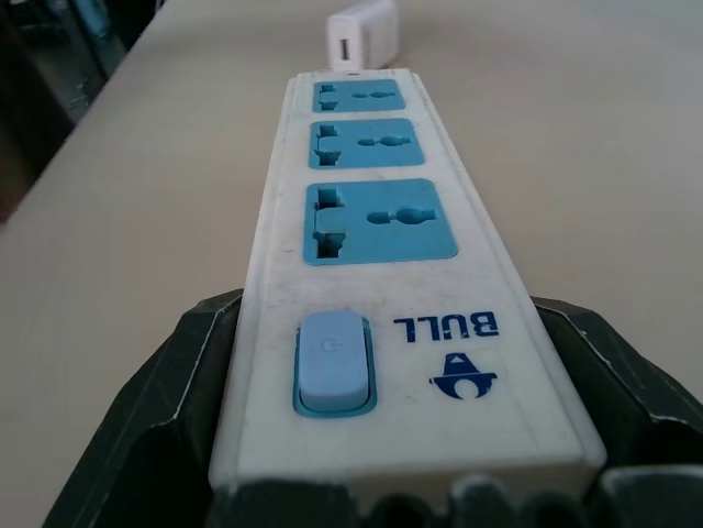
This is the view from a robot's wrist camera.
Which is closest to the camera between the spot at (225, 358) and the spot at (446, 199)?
The spot at (225, 358).
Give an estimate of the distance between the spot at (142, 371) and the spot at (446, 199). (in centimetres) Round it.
8 cm.
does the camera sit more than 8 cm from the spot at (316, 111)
Yes.
